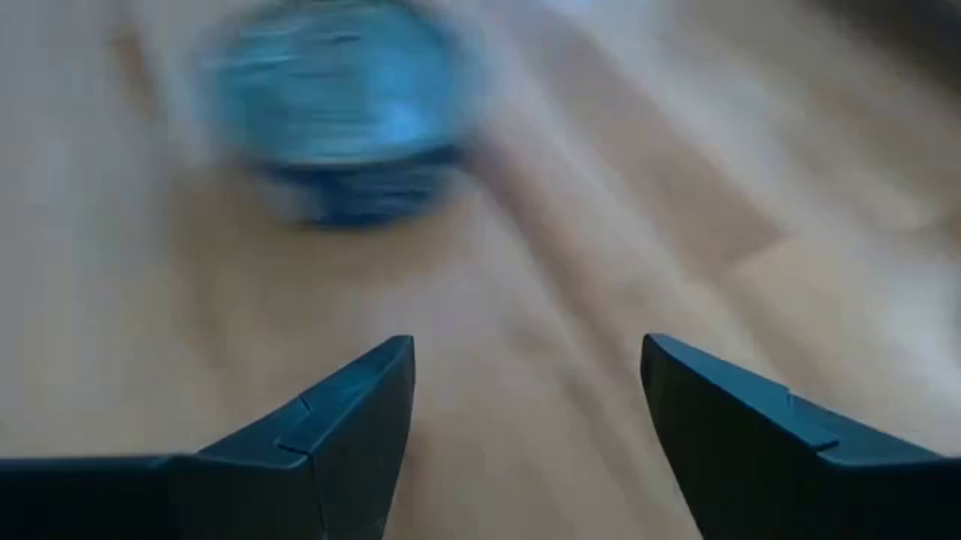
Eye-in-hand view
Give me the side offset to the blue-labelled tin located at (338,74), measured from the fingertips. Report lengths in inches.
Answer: Left: 2 in
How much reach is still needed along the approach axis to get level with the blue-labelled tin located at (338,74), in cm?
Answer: 7 cm
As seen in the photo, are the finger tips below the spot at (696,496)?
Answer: No
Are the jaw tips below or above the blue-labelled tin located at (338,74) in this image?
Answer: Below
